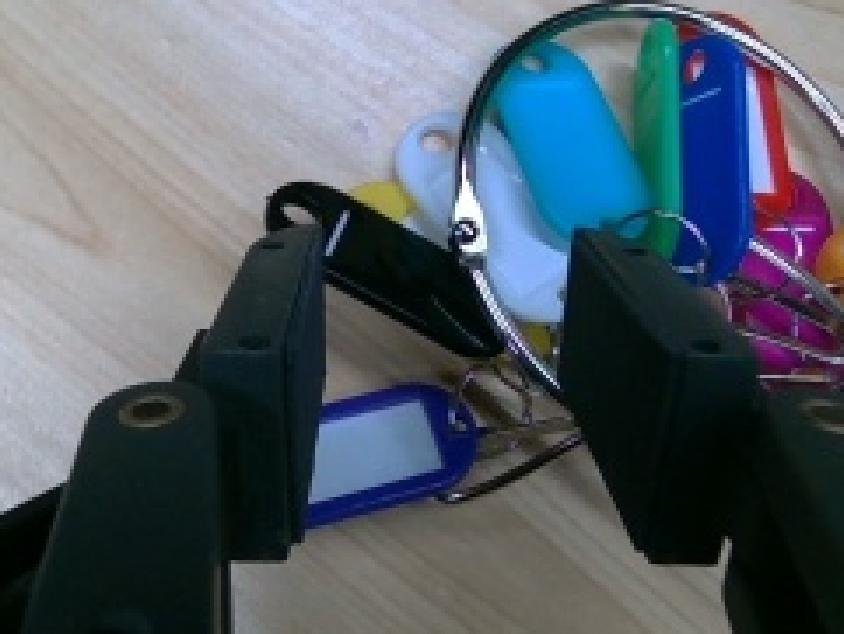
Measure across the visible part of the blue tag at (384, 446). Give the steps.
Physical span ≈ 2.0 cm
Edge pixels: (370, 394), (399, 502)
Apparent span = sqrt((399 - 370)^2 + (502 - 394)^2) = 112 px
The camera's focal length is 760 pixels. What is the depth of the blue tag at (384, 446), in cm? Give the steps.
Depth = focal length * physical span / apparent span = 760 * 2.0 / 112 = 13.6 cm
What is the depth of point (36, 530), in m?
0.068
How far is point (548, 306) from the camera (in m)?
0.130
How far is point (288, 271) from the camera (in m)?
0.091
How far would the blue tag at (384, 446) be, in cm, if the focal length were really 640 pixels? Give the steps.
Depth = focal length * physical span / apparent span = 640 * 2.0 / 112 = 11.4 cm
